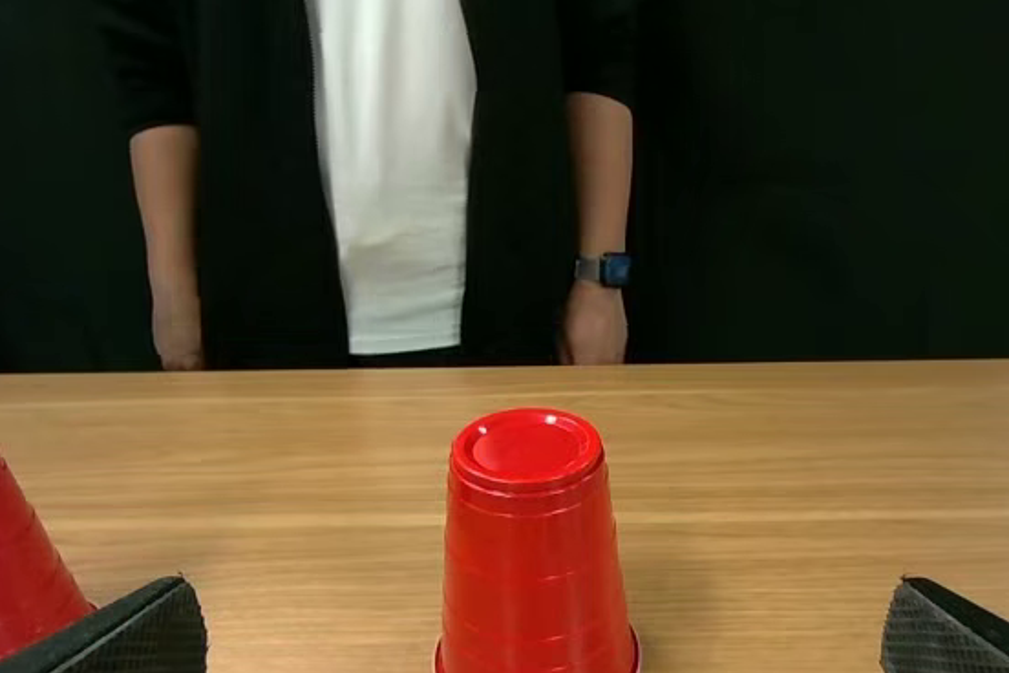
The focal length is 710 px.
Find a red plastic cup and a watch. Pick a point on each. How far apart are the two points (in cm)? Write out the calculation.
Red plastic cup: pixel (538, 657), depth ≈ 27.8 cm
Watch: pixel (607, 271), depth ≈ 68.7 cm
Difference in the image plane ≈ 21.2 cm
Depth difference = 68.7 - 27.8 = 40.9 cm
Straight-line distance = √(difference in the image plane² + depth difference²) = √(21.2² + 40.9²) = 46.1 cm
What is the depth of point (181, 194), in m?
0.744
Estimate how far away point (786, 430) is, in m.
0.519
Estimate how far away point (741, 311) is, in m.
0.775
